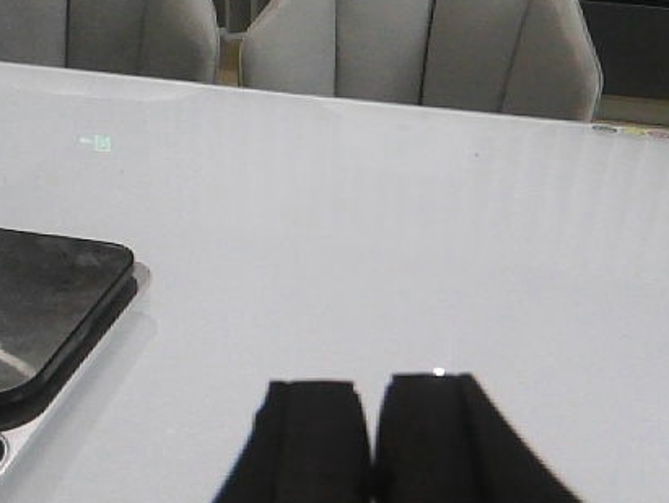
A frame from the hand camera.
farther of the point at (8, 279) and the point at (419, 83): point at (419, 83)
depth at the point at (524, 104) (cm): 105
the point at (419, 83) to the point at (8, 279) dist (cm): 82
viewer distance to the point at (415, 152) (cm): 74
